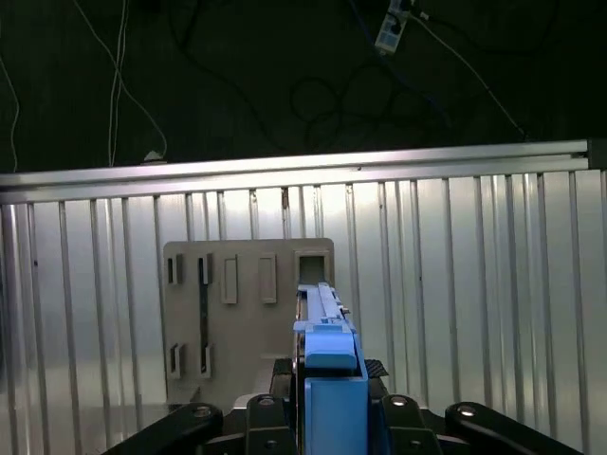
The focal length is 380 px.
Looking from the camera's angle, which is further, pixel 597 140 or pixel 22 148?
pixel 22 148

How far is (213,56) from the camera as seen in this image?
1301 mm

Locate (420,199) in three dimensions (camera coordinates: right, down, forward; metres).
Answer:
(0.149, -0.040, 0.468)

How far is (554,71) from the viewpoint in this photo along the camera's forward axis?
130.0 cm

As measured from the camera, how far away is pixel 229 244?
0.46 m

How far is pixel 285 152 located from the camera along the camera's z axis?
130.7 centimetres

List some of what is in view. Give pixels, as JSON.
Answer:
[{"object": "disk", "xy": [324, 313]}]

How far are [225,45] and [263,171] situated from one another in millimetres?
1033

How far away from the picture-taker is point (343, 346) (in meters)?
0.13

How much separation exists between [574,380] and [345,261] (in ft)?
1.07

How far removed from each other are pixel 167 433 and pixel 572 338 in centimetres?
53.5

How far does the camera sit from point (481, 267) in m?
0.47

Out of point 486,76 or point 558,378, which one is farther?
point 486,76

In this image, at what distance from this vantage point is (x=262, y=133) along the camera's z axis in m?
1.31

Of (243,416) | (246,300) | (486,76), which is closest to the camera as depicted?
(243,416)

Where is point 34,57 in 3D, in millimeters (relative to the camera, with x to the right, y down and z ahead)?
(-946, -619, 1320)

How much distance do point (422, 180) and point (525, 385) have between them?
0.29 metres

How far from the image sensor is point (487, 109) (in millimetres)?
1300
